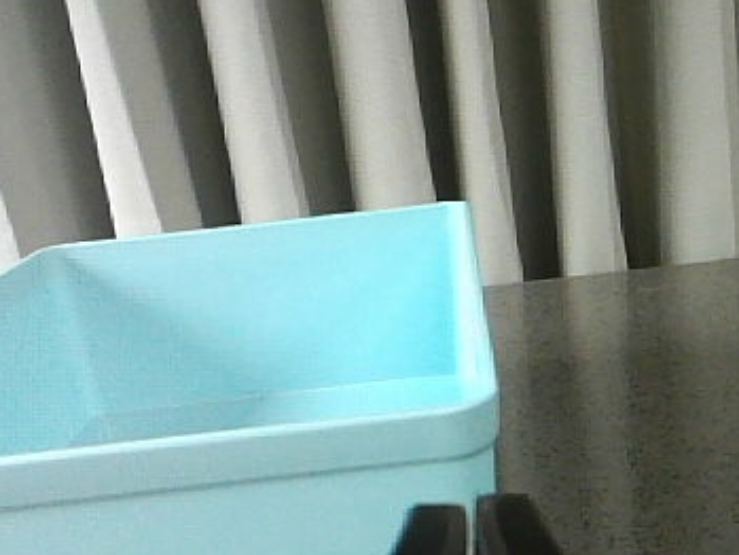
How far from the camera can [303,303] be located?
1.944ft

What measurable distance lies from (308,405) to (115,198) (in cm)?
29.3

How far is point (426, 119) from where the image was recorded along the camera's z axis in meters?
0.771

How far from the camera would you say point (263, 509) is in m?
0.286

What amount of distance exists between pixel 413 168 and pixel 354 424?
0.503 meters

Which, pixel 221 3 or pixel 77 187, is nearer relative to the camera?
pixel 221 3

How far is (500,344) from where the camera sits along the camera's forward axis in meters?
0.644

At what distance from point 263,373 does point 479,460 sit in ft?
1.098

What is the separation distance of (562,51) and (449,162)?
11.8cm

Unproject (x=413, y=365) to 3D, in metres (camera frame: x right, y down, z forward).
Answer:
(0.026, 0.051, 0.599)

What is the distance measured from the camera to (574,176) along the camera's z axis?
2.466ft

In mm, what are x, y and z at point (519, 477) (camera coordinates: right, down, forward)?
(67, 90, 458)

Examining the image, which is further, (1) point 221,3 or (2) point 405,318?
(1) point 221,3

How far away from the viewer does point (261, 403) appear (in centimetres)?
58.9

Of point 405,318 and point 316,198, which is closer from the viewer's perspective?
point 405,318

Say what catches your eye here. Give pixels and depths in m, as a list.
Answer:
- blue box (170,450): 0.281 m

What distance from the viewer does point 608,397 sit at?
0.534 meters

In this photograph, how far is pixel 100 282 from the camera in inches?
23.30
